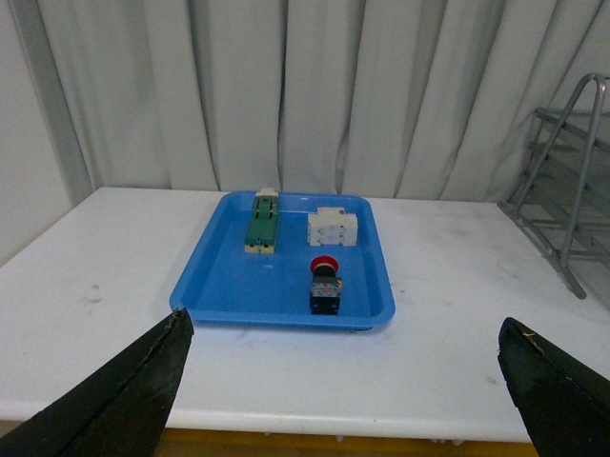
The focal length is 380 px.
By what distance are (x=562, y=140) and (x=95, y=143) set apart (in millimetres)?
803

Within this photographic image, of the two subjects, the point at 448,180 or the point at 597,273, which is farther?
the point at 448,180

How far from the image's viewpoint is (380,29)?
1.850 ft

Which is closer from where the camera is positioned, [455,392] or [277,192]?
[455,392]

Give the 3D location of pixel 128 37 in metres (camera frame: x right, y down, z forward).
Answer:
(-0.277, -0.308, 0.591)

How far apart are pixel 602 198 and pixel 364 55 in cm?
38.7

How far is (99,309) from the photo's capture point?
0.466 meters

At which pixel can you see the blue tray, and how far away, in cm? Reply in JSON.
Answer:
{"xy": [239, 287], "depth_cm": 51.2}

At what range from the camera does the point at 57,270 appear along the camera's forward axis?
0.530m

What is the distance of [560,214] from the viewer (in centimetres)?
58.8

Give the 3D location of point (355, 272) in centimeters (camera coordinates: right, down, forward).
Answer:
(7.2, 5.5, 54.6)

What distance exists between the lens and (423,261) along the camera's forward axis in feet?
1.901

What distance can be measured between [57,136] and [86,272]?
0.278 meters

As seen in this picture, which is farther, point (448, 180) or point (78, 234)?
point (448, 180)

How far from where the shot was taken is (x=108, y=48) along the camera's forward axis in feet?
1.967

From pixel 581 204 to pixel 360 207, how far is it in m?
0.323

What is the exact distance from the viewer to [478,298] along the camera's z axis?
1.669 feet

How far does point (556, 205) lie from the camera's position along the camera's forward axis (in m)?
0.602
